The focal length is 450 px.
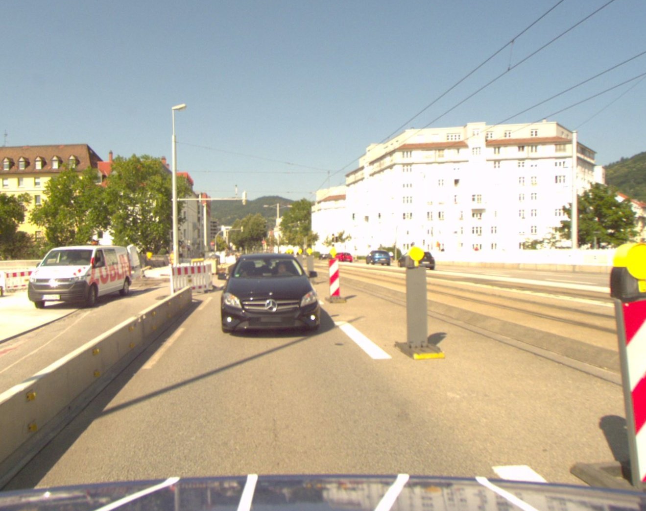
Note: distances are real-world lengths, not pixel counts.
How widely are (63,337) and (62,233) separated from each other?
6718 centimetres

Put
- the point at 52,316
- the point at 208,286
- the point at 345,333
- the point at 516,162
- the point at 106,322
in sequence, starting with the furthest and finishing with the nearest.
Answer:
the point at 516,162, the point at 208,286, the point at 52,316, the point at 106,322, the point at 345,333

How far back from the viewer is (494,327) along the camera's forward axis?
835 centimetres

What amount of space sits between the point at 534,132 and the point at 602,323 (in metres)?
85.8

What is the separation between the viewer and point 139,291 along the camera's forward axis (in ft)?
62.5

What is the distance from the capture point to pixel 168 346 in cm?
745

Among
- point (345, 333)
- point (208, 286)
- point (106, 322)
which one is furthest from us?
point (208, 286)

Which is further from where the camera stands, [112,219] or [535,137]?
[535,137]

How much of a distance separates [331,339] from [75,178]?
6860 cm

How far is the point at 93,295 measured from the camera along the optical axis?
12857mm

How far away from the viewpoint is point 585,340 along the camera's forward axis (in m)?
7.29

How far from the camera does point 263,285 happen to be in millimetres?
8342

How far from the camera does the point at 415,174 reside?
273ft

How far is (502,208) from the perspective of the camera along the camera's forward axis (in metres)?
82.9

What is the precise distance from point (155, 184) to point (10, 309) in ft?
160

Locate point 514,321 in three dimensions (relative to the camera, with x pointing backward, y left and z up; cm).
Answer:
(-891, -340, -122)

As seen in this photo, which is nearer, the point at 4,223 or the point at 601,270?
the point at 601,270

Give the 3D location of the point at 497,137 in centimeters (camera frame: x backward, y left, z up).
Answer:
(-8548, -2997, 2107)

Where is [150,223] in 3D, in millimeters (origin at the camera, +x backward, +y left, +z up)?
(-60823, 25052, 4578)

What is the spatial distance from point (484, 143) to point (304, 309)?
3236 inches

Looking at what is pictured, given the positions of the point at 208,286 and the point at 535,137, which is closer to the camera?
the point at 208,286

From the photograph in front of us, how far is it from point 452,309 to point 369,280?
9.00 meters

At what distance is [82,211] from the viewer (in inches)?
2331
